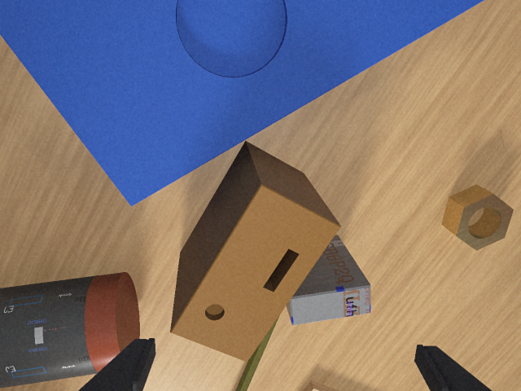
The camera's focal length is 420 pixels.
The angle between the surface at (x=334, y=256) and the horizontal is 90°.
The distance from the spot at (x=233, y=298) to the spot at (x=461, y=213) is 15cm.
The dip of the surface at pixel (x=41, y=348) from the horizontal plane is 18°.
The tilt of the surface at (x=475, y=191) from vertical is 0°.
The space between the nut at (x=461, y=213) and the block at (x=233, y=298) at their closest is 9cm.
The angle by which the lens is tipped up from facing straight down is 22°.
